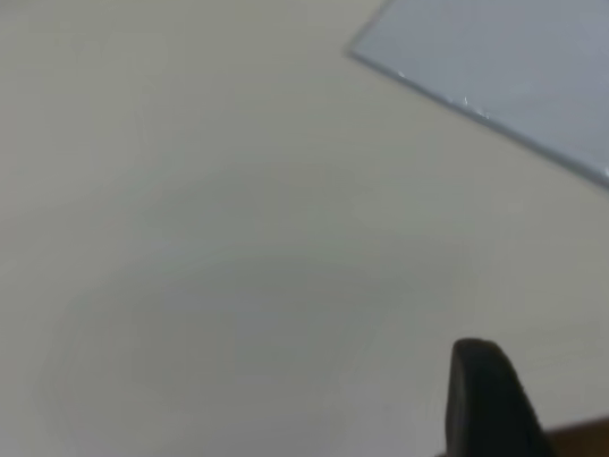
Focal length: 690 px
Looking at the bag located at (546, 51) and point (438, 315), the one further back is the bag located at (546, 51).
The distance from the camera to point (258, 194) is 563 millimeters.
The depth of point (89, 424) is 478 millimeters.
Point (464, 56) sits 624 millimeters from the camera.
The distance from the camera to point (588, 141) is 579 millimeters.
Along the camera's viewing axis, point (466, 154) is 579 millimeters out.
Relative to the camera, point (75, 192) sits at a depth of 566 millimeters.
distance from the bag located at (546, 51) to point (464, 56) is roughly 73 millimeters
